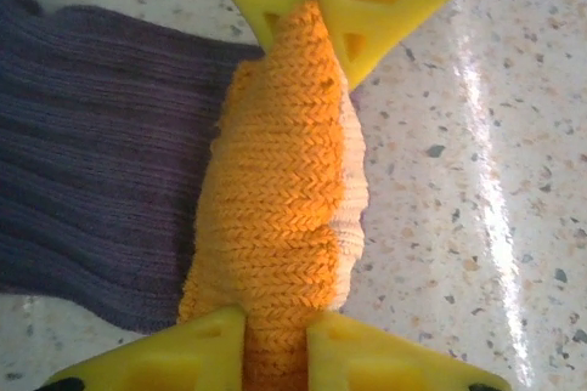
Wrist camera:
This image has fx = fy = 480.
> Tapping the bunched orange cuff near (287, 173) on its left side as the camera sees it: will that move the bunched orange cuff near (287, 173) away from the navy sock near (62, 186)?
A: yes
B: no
A: yes
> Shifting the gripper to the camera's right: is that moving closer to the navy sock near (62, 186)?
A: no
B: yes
A: no
